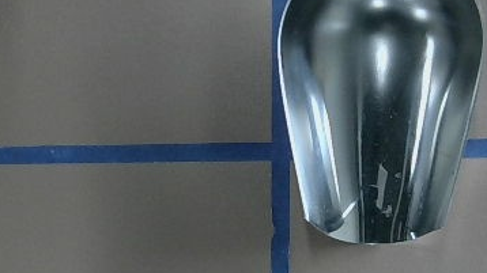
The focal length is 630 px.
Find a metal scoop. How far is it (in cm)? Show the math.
Pixel: (381, 94)
Endpoints: (278, 40), (482, 40)
Apparent size = 482 - 278 = 204 px
True size ≈ 9.6 cm
Distance from the camera = focal length × true size / apparent size = 630 × 9.6 / 204 = 29.6 cm
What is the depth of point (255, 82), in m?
0.34
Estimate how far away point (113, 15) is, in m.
0.35
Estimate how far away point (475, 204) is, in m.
0.33
